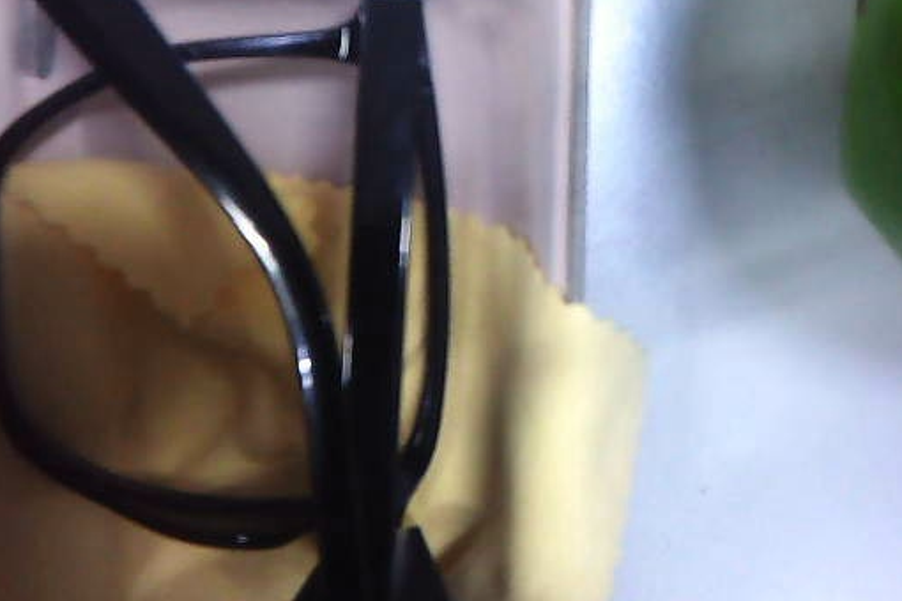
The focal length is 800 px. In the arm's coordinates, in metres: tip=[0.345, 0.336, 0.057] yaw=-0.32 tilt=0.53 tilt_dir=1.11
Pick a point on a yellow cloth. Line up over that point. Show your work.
Yellow cloth: at (568, 430)
Going straight down, the gripper lands at: (378, 545)
Error right in the image ≈ 0.025 m
Error up in the image ≈ 0.010 m
Image right, in the arm's axes = (cos(yaw), sin(yaw)) = (cos(-0.32), sin(-0.32)) = (0.949, -0.315)
Image up, in the arm's axes = (-sin(yaw), cos(yaw)) = (0.315, 0.949)
Move = error right * image right + error up * image up = 0.025 * (0.949, -0.315) + 0.010 * (0.315, 0.949) = (0.027, 0.002) m
Goal = tip + move = (0.345, 0.336) + (0.027, 0.002) = (0.372, 0.338) m
Distance to move = sqrt(0.027^2 + 0.002^2) = 0.027 m
Lined up before the move (within 0.02 m)? 0.027 >= 0.02, so no
